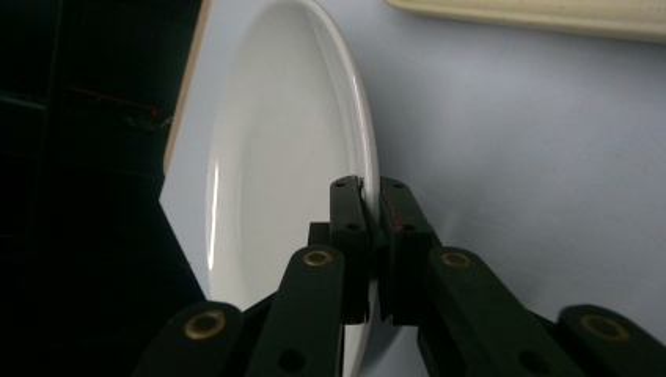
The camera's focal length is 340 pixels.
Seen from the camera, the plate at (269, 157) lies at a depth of 8.1in.
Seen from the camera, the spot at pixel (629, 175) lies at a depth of 3.5in.
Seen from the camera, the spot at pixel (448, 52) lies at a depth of 5.1in.
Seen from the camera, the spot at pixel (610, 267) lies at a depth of 3.5in.
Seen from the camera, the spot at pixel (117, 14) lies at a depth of 50.2in.
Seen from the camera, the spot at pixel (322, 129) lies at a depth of 6.9in.
